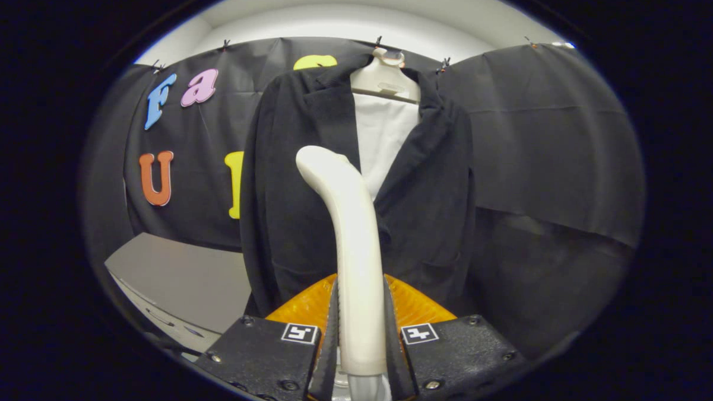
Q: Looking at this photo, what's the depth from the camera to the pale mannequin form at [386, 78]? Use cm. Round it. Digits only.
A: 27
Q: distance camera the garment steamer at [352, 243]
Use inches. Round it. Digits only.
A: 4
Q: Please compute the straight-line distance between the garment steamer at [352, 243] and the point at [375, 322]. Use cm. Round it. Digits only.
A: 6
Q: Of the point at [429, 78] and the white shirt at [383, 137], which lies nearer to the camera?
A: white shirt at [383, 137]
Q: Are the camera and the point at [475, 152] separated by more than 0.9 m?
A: No.
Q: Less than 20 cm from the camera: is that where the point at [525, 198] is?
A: No.
